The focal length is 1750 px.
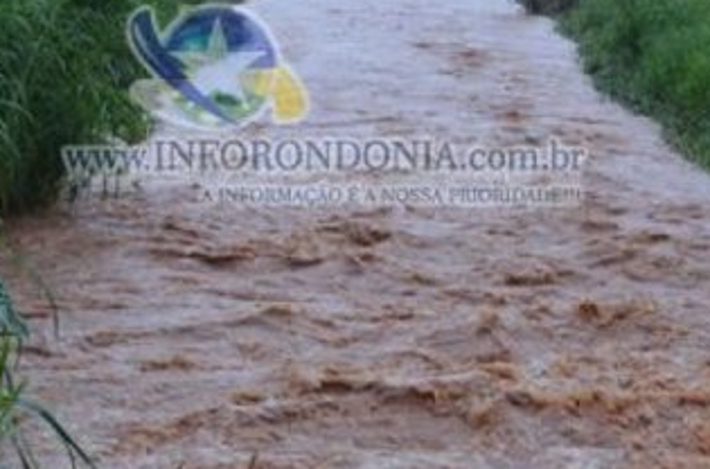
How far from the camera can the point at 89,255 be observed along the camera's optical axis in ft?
35.1

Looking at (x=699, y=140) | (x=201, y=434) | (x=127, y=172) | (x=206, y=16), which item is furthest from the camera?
(x=206, y=16)

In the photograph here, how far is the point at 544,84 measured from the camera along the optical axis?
20377 mm

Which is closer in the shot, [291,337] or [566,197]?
[291,337]

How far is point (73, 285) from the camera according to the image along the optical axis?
9.92 meters

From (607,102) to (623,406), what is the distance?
11484mm

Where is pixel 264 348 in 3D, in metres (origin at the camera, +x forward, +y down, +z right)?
(8.79, 0.57, -0.45)

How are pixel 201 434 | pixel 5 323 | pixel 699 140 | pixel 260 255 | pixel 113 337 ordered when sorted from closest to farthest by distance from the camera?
pixel 5 323, pixel 201 434, pixel 113 337, pixel 260 255, pixel 699 140

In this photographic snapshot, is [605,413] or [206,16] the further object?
[206,16]

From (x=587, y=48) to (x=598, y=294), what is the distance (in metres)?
13.6

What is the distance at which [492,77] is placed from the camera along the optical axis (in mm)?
20914

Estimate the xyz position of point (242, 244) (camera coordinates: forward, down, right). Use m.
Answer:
(11.08, 0.06, -0.71)

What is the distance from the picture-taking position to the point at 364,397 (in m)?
7.94

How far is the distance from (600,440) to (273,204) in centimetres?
535

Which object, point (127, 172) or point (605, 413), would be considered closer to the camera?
point (605, 413)

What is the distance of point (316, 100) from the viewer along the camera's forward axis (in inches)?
718

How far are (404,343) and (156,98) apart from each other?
6887 mm

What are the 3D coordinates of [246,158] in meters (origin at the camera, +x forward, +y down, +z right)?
(14.37, -0.62, -0.89)

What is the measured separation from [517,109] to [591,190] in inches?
185

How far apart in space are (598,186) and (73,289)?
5122 mm

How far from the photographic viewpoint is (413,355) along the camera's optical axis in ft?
28.6

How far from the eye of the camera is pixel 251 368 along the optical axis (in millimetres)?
8405

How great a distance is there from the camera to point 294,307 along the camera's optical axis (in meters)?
9.57
